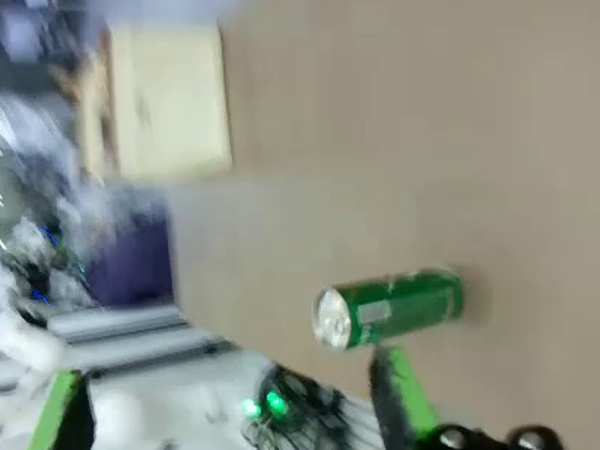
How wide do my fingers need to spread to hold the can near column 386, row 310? 4.7 cm
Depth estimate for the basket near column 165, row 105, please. 84.1 cm
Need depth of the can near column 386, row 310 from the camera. 39.7 cm
